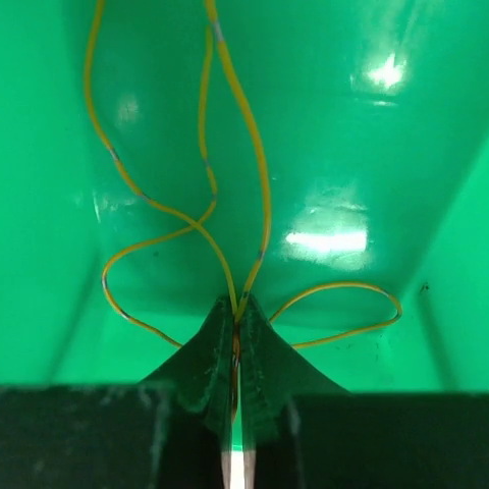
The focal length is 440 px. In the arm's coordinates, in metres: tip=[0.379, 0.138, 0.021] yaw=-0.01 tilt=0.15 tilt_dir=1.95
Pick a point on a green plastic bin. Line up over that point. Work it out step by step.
Green plastic bin: at (464, 116)
Going straight down, the gripper lands at: (243, 235)
Offset right in the image ~ 0.073 m
Offset up in the image ~ 0.048 m
Image right, in the arm's axes = (cos(yaw), sin(yaw)) = (cos(-0.01), sin(-0.01)) = (1.000, -0.010)
Image up, in the arm's axes = (-sin(yaw), cos(yaw)) = (0.010, 1.000)
Move = offset right * image right + offset up * image up = 0.073 * (1.000, -0.010) + 0.048 * (0.010, 1.000) = (0.073, 0.047) m
New position = tip + move = (0.379, 0.138) + (0.073, 0.047) = (0.452, 0.185) m
Distance to move = sqrt(0.073**2 + 0.047**2) = 0.087 m
Already lined up (within 0.02 m)? 0.087 >= 0.02, so no
